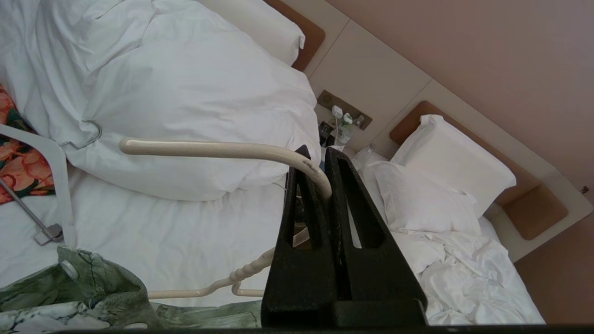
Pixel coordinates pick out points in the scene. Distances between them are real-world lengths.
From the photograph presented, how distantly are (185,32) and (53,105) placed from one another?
0.38 meters

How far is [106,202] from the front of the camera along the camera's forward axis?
2.538 ft

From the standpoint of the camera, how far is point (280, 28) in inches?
50.19

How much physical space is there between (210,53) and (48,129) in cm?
44.9

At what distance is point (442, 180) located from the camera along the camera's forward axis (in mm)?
1707

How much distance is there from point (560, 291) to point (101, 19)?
7.989 ft

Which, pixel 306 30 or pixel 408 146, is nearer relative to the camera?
pixel 306 30

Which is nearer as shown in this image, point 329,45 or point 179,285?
point 179,285

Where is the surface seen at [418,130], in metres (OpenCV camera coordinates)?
(0.673, -0.200, 1.670)

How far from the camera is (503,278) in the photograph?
127.5cm

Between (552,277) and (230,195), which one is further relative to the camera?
(552,277)

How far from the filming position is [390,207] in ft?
4.52

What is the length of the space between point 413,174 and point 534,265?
1.14 meters

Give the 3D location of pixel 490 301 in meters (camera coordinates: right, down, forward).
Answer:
(0.753, 0.529, 1.159)

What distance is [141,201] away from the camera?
82.5 centimetres

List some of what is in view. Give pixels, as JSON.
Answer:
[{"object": "cream hanger", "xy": [209, 149]}]

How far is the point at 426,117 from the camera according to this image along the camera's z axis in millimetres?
1615

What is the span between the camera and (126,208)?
2.598 ft
